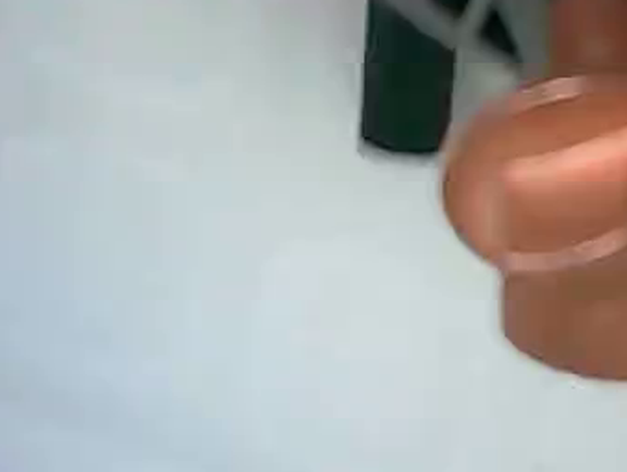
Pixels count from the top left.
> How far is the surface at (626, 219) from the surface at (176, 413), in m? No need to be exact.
About 0.35 m apart.
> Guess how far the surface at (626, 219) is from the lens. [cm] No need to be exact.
That's 18 cm.
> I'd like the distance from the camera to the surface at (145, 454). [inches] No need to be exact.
19 in.
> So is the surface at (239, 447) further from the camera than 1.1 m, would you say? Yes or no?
no
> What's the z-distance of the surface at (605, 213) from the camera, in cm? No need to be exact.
The depth is 18 cm.
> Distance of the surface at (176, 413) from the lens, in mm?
485 mm, roughly.
